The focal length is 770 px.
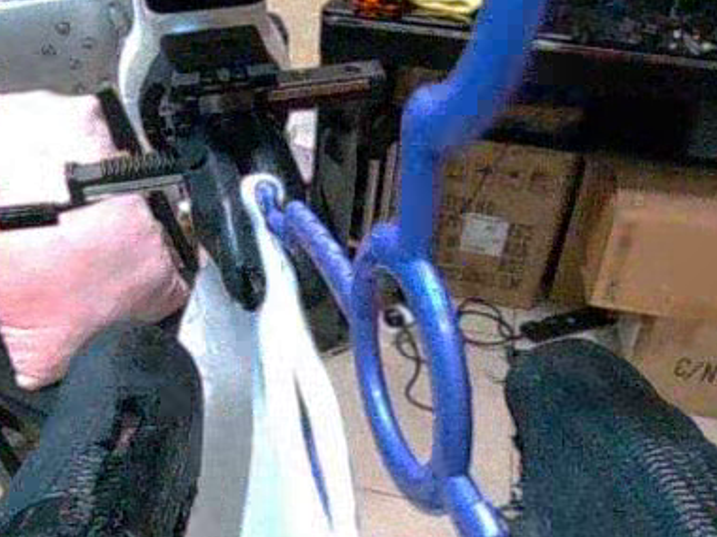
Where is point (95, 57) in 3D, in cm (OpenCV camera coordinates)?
(-11.3, -9.1, 32.5)

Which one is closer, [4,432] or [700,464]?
[700,464]

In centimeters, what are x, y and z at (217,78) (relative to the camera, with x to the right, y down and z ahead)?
(-4.9, -6.6, 26.5)

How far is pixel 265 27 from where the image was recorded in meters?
0.275

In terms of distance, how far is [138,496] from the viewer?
6.6 cm

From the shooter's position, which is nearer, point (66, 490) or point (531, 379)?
point (66, 490)

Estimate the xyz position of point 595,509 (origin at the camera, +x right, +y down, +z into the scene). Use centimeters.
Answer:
(2.3, 2.3, 7.2)

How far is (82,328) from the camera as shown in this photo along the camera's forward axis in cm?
92.2

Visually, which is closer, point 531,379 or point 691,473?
point 691,473

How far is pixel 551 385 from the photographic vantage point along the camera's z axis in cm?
9.0

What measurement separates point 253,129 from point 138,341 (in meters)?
0.183

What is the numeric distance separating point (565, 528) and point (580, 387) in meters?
0.017

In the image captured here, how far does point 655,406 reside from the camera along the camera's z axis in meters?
0.080

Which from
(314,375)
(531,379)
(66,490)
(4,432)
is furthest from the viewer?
(4,432)

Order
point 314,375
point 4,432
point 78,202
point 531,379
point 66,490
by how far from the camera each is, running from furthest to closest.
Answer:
point 4,432, point 78,202, point 314,375, point 531,379, point 66,490

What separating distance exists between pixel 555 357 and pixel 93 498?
0.183 feet

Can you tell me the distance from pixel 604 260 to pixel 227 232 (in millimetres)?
1145

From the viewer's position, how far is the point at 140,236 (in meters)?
0.959

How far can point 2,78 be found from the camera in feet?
1.055

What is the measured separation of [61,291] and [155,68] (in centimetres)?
70.7

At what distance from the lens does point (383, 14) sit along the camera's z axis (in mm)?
1207

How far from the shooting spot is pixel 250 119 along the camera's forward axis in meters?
0.264
